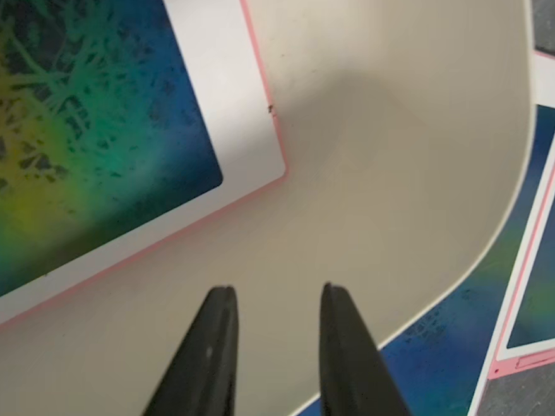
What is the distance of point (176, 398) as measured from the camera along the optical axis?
2.76 inches

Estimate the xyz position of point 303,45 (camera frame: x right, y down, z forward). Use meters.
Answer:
(0.011, -0.064, 0.170)

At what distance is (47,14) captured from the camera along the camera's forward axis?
12.6cm

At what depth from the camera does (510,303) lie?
0.339m

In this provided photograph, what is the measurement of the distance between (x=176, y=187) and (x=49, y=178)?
0.046 m

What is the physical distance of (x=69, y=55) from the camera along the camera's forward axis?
0.133 metres

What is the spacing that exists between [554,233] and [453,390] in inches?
5.27

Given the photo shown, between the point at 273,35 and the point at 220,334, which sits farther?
the point at 273,35

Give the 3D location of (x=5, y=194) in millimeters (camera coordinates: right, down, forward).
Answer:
(-91, -5, 140)

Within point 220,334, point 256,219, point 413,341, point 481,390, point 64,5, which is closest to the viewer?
point 220,334

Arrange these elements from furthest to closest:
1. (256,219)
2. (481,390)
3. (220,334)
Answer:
1. (481,390)
2. (256,219)
3. (220,334)

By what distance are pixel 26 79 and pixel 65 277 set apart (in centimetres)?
6.9

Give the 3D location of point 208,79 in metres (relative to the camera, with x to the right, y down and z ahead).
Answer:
(-0.027, -0.047, 0.158)

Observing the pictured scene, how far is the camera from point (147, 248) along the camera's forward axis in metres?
0.173

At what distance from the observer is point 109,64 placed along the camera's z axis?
140 millimetres

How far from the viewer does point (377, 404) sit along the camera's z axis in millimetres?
70

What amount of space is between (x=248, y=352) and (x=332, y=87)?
10.6cm

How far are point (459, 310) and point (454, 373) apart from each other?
2.08 inches

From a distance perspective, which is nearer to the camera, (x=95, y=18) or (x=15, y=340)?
(x=95, y=18)

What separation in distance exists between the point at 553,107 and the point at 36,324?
315mm

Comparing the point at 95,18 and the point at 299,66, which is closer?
the point at 95,18

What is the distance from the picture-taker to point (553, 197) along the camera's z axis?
1.034 feet

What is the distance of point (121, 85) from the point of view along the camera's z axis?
14.4cm
